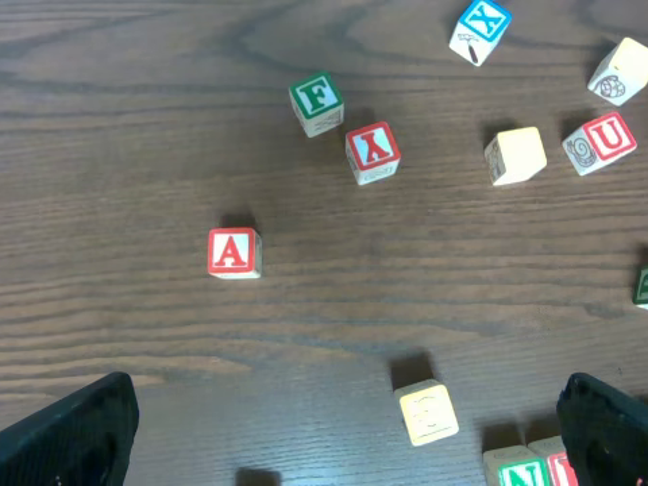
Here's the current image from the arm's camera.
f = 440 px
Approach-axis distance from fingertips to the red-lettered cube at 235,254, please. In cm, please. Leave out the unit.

18.4

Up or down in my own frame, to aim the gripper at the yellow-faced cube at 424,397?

down

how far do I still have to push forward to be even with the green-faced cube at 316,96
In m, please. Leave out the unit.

0.252

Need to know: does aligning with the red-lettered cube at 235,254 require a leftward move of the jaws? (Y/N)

Y.

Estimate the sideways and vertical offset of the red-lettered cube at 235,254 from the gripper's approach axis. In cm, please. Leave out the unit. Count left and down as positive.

(7.1, 6.0)

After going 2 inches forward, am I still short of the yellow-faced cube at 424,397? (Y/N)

Y.

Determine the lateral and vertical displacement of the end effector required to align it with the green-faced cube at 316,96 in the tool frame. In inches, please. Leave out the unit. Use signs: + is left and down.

(0.8, -1.2)

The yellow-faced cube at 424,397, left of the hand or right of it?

right

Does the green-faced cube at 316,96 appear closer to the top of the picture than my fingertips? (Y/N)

Y.

